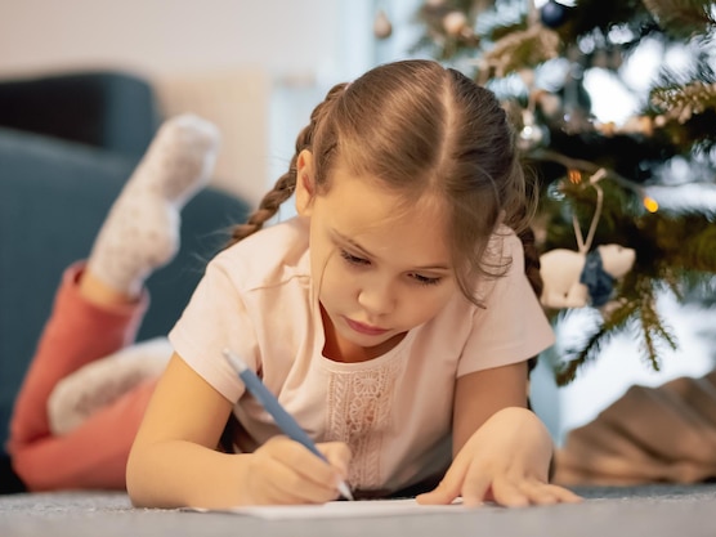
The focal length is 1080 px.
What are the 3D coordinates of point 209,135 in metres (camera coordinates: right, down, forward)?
(-0.18, -0.16, 1.29)

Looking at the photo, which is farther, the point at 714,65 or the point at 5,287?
the point at 5,287

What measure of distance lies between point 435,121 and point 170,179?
2.08 feet

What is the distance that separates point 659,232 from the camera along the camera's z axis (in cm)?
101

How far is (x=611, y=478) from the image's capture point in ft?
3.65

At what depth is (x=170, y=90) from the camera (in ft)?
6.91

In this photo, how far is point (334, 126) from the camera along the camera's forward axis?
77cm

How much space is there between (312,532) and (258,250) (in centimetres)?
40

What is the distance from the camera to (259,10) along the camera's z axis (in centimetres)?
213

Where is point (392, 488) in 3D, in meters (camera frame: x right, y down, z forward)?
(0.03, 0.19, 0.92)

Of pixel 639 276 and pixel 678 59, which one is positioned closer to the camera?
pixel 639 276

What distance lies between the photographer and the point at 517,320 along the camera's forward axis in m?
0.89

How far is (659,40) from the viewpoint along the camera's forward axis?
1.14m

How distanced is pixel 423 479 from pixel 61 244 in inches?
34.8

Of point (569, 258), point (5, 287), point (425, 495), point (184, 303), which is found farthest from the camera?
point (184, 303)

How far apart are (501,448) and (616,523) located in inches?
7.4

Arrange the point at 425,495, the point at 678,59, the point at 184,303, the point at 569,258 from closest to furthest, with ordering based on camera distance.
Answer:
1. the point at 425,495
2. the point at 569,258
3. the point at 678,59
4. the point at 184,303

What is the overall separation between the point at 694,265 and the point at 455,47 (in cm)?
44

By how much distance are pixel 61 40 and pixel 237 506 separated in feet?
6.06

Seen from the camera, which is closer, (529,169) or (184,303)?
(529,169)

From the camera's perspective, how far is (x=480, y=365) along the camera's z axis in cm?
87

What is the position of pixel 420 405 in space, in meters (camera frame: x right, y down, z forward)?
(0.05, 0.11, 0.88)

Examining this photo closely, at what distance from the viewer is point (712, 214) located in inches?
41.5
